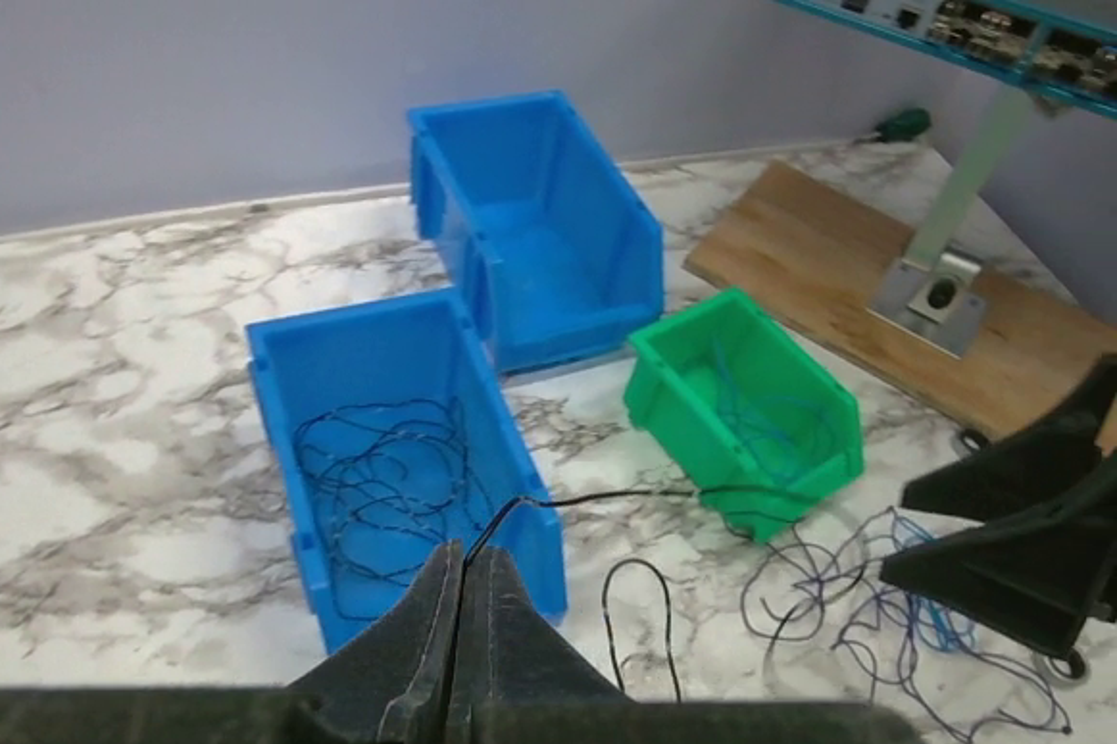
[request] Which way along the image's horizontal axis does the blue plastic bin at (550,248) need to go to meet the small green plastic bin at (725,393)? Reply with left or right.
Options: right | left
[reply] right
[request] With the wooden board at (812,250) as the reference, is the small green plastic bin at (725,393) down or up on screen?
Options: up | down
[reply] down
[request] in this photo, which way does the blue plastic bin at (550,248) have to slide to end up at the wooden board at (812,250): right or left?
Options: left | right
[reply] right
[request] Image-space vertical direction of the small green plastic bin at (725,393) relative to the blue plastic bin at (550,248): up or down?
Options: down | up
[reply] down
